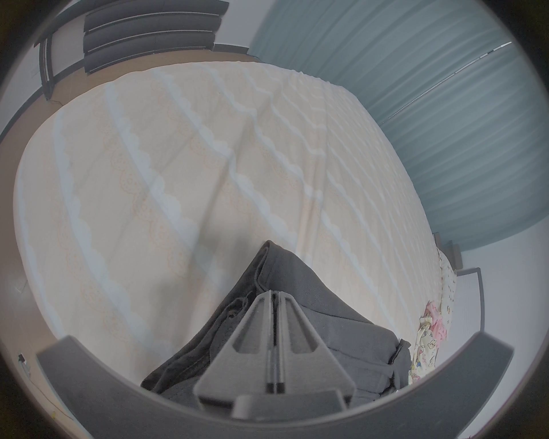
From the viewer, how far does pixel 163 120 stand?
12.2 centimetres

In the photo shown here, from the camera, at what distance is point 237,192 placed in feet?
0.475

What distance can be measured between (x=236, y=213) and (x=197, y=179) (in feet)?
0.160

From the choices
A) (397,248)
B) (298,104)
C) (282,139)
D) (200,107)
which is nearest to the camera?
(200,107)

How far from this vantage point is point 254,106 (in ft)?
0.639

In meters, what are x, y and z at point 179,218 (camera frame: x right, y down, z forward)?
(-0.077, -0.001, 0.110)

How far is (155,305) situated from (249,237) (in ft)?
0.317

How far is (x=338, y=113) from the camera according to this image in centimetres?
38.5

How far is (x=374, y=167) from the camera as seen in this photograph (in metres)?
0.376

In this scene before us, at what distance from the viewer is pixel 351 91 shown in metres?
0.936

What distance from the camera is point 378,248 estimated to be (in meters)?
0.251

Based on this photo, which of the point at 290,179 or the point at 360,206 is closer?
the point at 290,179

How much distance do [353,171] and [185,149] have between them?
302mm

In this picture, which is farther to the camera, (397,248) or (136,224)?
(397,248)

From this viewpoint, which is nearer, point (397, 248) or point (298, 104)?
point (298, 104)

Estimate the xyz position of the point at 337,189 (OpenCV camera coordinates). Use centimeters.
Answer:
(10.4, -4.8, 23.0)

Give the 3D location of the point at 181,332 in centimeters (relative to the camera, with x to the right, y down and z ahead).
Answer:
(-6.9, 8.5, 8.4)

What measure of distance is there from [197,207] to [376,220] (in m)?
0.323

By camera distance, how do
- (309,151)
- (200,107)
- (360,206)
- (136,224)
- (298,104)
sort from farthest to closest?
(298,104), (360,206), (309,151), (200,107), (136,224)

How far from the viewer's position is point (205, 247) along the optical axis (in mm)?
115

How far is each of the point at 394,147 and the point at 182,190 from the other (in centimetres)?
158.6

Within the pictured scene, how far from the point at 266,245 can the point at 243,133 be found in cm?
13.8

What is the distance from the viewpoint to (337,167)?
0.256 m
